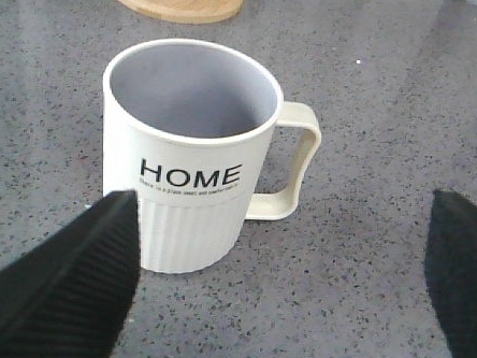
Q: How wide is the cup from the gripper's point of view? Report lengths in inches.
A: 4.1 in
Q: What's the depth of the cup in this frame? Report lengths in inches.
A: 8.7 in
